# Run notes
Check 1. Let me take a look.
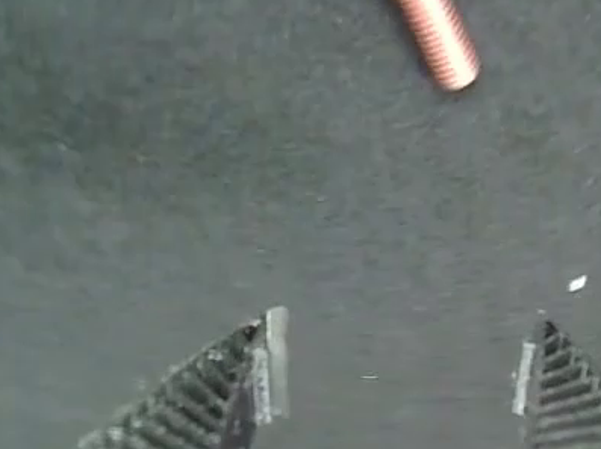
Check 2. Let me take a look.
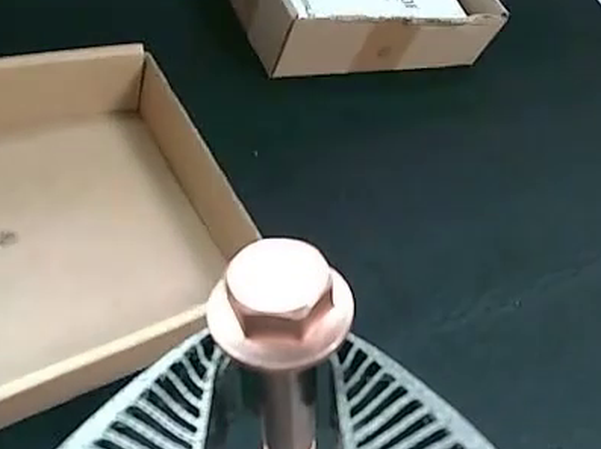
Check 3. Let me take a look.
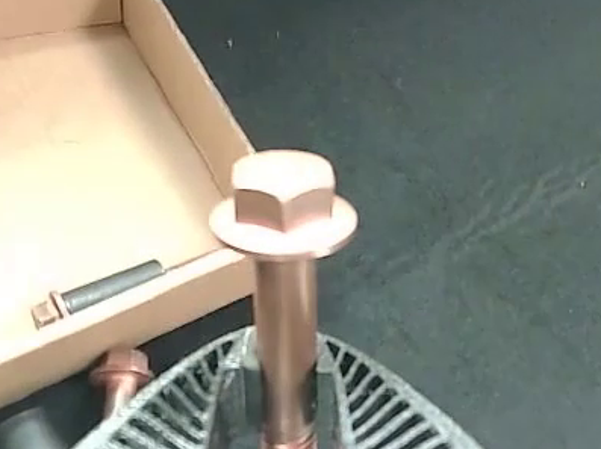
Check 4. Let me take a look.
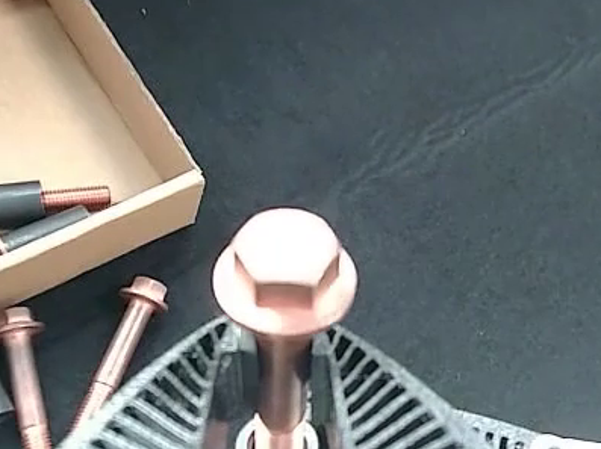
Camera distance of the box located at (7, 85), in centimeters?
32.4 centimeters.
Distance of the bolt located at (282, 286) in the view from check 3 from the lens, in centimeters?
10.3 centimeters.
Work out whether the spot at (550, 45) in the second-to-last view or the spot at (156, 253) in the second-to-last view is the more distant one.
The spot at (550, 45) in the second-to-last view.
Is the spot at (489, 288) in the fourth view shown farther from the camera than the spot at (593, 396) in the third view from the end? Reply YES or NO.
NO.
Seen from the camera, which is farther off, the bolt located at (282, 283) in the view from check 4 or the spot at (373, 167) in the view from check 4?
The spot at (373, 167) in the view from check 4.
